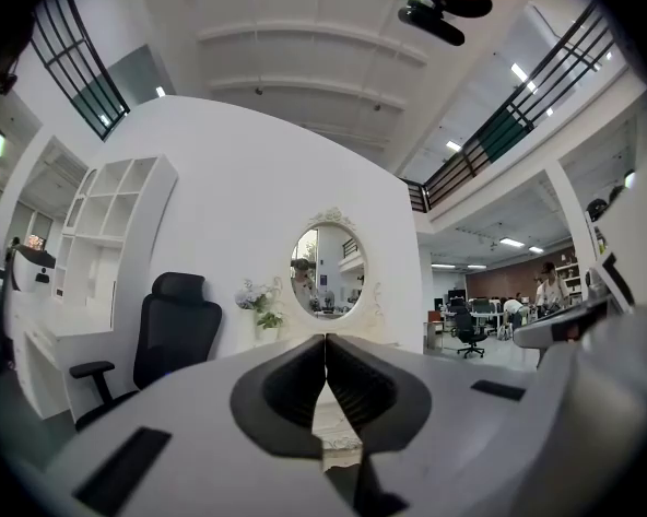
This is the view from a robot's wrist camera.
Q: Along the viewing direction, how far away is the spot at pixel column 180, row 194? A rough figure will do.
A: around 910 mm
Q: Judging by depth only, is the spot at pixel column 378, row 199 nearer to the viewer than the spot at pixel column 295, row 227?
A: nope
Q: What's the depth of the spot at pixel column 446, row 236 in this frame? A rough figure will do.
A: around 3227 mm
